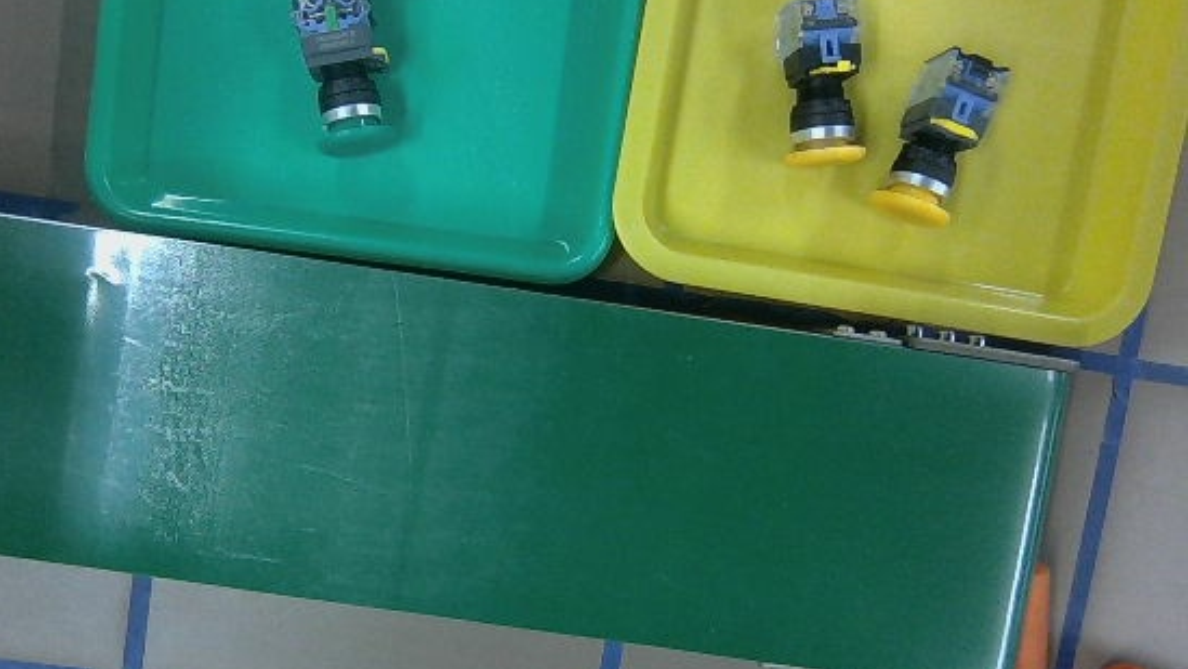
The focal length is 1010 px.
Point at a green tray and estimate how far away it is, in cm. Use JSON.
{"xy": [507, 11], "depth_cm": 49.6}
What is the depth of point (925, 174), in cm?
47.5
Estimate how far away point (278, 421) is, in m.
0.446
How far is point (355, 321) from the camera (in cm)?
44.3
